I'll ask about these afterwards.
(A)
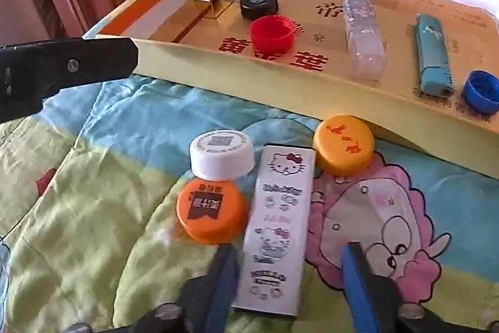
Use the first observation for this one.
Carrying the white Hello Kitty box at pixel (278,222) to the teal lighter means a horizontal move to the right in the frame.
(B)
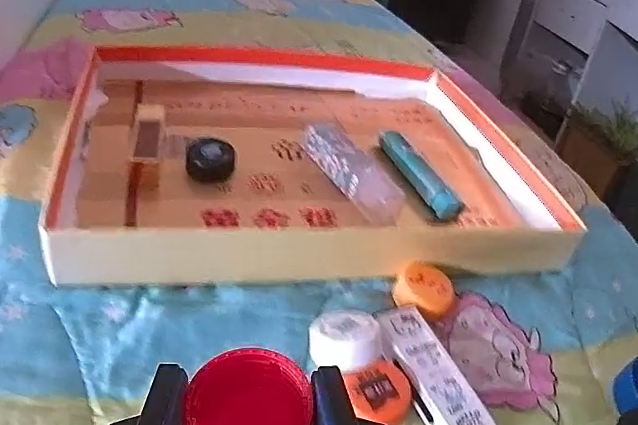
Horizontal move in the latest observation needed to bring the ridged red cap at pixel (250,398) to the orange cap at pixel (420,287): right.
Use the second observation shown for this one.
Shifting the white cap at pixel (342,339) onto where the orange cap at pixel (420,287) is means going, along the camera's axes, 4.5 cm to the right, 1.8 cm up and 3.6 cm forward.
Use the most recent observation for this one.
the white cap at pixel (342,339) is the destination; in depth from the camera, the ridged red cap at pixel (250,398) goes farther
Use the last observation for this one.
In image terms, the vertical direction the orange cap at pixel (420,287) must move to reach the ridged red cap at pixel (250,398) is down.
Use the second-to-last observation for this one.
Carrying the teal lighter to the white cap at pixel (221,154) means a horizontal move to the left in the frame.
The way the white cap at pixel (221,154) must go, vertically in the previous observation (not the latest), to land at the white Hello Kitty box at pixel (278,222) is down.
